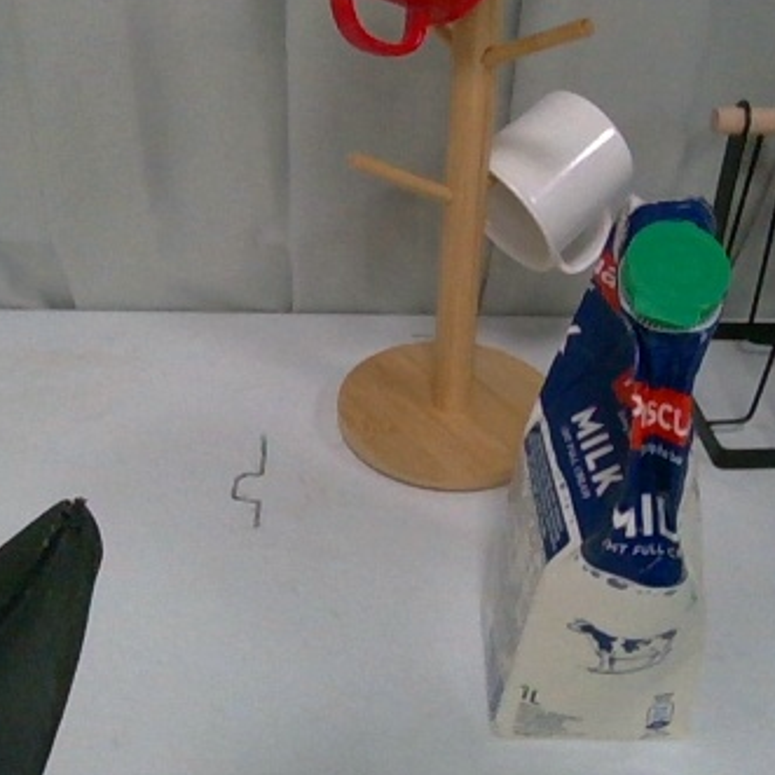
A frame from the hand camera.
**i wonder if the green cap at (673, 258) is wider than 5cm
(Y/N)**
N

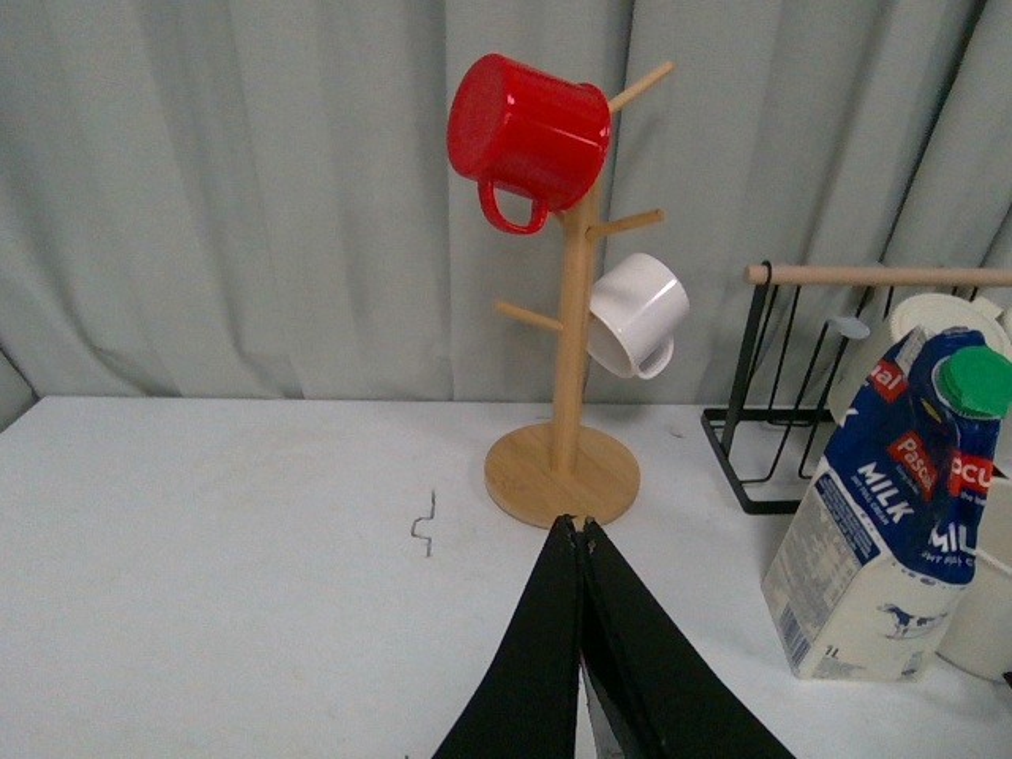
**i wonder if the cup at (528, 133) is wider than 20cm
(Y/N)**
N

